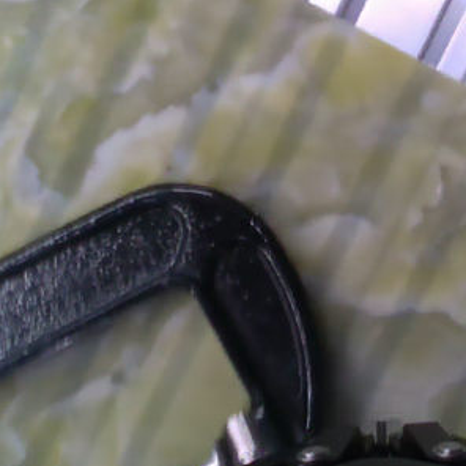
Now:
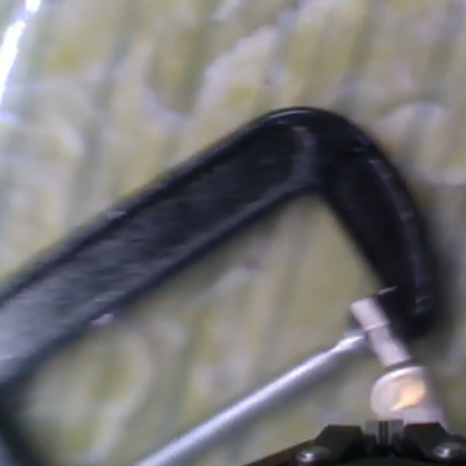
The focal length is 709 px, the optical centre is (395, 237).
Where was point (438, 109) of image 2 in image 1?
[366, 224]
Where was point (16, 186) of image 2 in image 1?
out of view
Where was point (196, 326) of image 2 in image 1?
[49, 443]
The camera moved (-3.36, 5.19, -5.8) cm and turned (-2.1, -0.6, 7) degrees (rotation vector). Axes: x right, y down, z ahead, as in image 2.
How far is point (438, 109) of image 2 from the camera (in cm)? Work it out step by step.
Match in image 1: (366, 224)
Lens distortion: small
Corrected for the turn = (366, 224) rotated by (2.1, 0.6, -7) degrees = (370, 201)
Parallax in y = 201 - 109 = 92 px
Pixels from centre = 201 - 237 = -36 px
Depth = (focal length * move down - pixels from centre * move ahead) / parallax = (709 * 5.19 - (-36) * (-5.8)) / 92 = (3679.71 - 208.8) / 92 = 3470.91 / 92 = 37.7 cm
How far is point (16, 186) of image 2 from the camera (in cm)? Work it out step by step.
Match in image 1: out of view, so can't triangulate
Depth ≈ 38.4 cm
